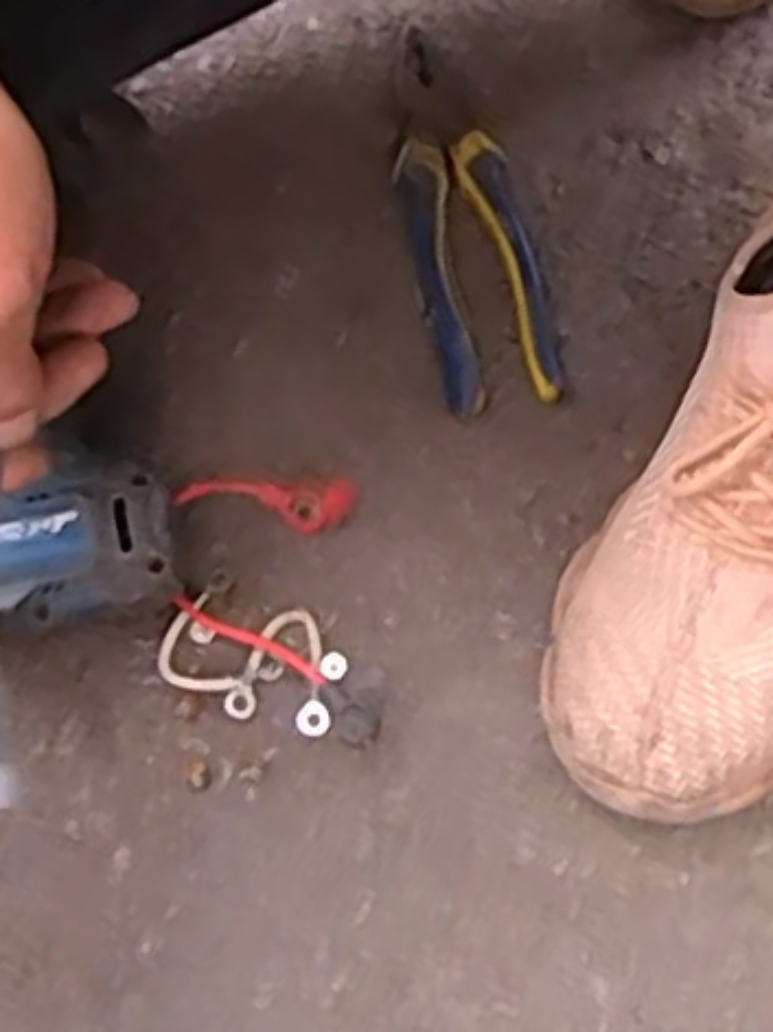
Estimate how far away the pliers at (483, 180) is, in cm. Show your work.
Opposite edges: (399, 69), (483, 407)
Actual size across the view ≈ 15.7 cm
Size in pixels = √((483 - 399)² + (407 - 69)²) = 348 px
Focal length ≈ 1280 px
Depth = focal length × actual size / size in pixels = 1280 × 15.7 / 348 = 57.7 cm
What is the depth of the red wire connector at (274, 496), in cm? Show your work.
Opposite edges: (176, 503), (355, 503)
Actual size across the view ≈ 7.5 cm
Size in pixels = 355 - 176 = 179 px
Depth = focal length × actual size / size in pixels = 1280 × 7.5 / 179 = 53.6 cm
